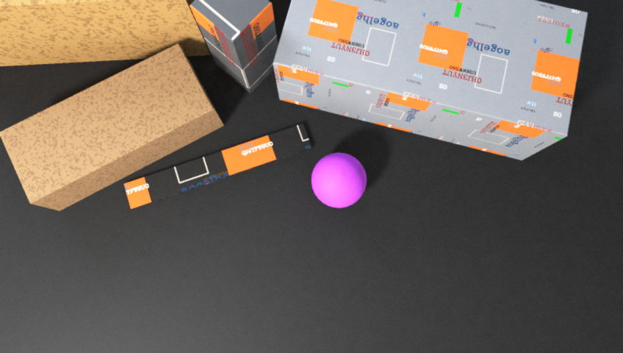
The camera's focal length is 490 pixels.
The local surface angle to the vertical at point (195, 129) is 0°.
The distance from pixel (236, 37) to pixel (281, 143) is 0.11m.
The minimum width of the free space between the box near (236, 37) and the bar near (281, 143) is 0.04m.
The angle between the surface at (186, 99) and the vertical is 90°.
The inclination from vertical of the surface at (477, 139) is 0°.
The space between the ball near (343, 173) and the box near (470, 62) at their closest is 0.04m.
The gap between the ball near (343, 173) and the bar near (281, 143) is 0.02m.
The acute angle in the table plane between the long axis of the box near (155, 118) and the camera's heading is 61°.
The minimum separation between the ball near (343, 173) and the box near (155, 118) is 0.09m.
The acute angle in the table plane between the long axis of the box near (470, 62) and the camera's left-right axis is 15°.
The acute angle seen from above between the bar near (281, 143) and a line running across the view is 19°.
